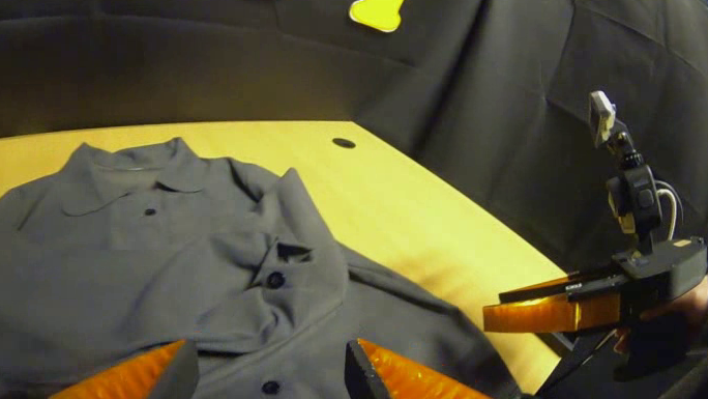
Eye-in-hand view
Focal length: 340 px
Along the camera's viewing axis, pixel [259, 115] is 0.67 m out.
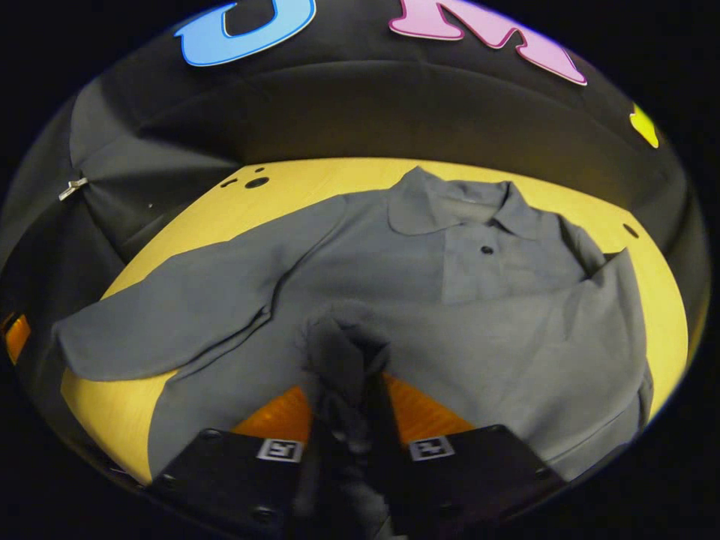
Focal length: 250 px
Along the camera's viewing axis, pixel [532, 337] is 0.16 m out.
